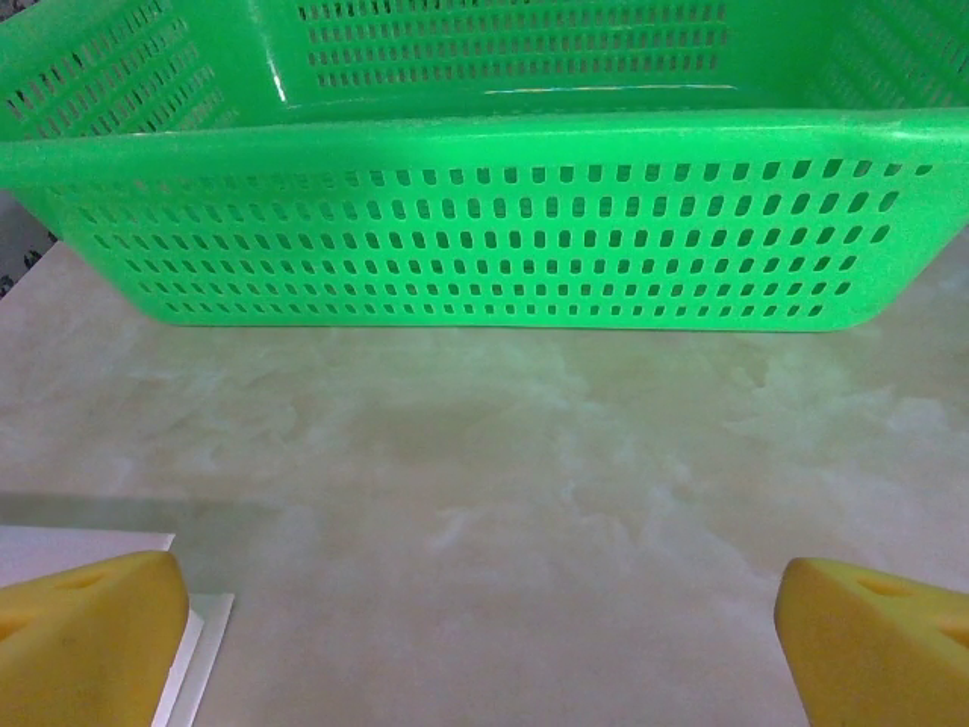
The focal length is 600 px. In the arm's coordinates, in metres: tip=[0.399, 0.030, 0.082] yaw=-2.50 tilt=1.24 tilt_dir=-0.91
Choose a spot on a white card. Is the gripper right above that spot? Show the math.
White card: pixel (84, 546)
Spot straight below the gripper: (493, 712)
Error right in the picture ≈ -0.094 m
Error up in the picture ≈ 0.026 m
Picture right, in the arm's axes = (cos(yaw), sin(yaw)) = (cos(-2.50), sin(-2.50)) = (-0.801, -0.598)
Picture up, in the arm's axes = (-sin(yaw), cos(yaw)) = (0.598, -0.801)
Move = error right × picture right + error up × picture up = -0.094 × (-0.801, -0.598) + 0.026 × (0.598, -0.801) = (0.091, 0.035) m
Target = tip + move = (0.399, 0.030) + (0.091, 0.035) = (0.490, 0.065) m
Length of the move = √(0.091² + 0.035²) = 0.097 m
Lined up (within 0.02 m)? 0.097 ≥ 0.02, so no
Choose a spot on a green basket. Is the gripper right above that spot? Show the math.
Green basket: pixel (485, 227)
Spot straight below the gripper: (493, 712)
Error right in the picture ≈ 0.001 m
Error up in the picture ≈ 0.108 m
Picture right, in the arm's axes = (cos(yaw), sin(yaw)) = (cos(-2.50), sin(-2.50)) = (-0.801, -0.598)
Picture up, in the arm's axes = (-sin(yaw), cos(yaw)) = (0.598, -0.801)
Move = error right × picture right + error up × picture up = 0.001 × (-0.801, -0.598) + 0.108 × (0.598, -0.801) = (0.064, -0.087) m
Target = tip + move = (0.399, 0.030) + (0.064, -0.087) = (0.463, -0.057) m
Length of the move = √(0.064² + (-0.087)²) = 0.108 m
Lined up (within 0.02 m)? 0.108 ≥ 0.02, so no
